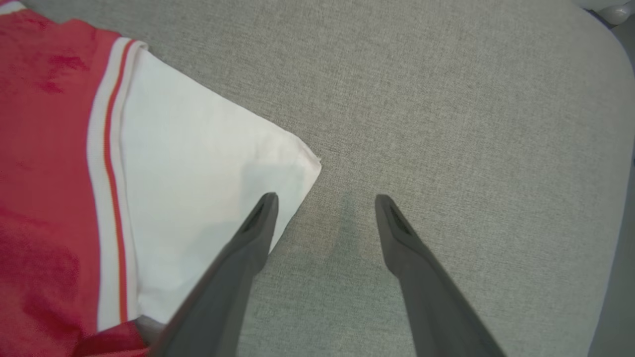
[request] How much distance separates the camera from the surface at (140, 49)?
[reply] 142 mm.
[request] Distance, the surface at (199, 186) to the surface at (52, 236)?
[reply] 89 mm.
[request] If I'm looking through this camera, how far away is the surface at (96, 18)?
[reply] 139 mm.
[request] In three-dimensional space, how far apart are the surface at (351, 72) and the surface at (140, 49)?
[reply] 130 mm.
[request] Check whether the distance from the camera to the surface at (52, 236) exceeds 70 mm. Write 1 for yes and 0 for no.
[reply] 1
